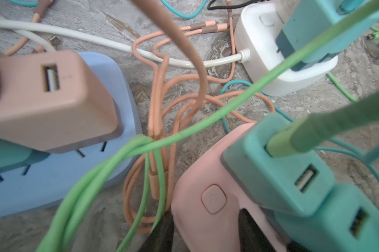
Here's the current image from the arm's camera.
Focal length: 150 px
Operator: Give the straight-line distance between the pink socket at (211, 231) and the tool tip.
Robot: The pink socket at (211, 231) is 0.7cm away.
